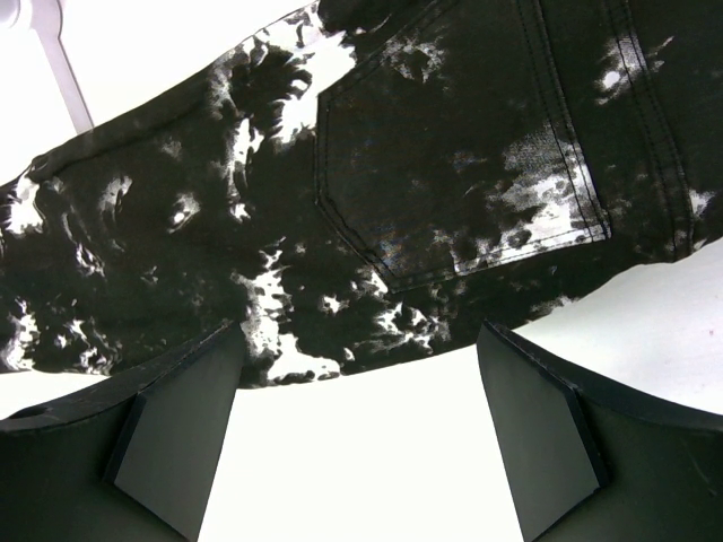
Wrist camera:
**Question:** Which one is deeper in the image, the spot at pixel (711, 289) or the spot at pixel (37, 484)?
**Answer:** The spot at pixel (711, 289) is more distant.

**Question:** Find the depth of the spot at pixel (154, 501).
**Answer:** That's 8.8 cm.

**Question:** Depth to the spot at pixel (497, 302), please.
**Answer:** Depth: 26.3 cm.

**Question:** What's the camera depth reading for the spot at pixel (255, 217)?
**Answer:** That's 30.5 cm.

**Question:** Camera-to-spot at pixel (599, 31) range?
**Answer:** Estimated at 22.9 cm.

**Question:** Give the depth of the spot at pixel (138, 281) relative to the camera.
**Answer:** 34.7 cm or so.

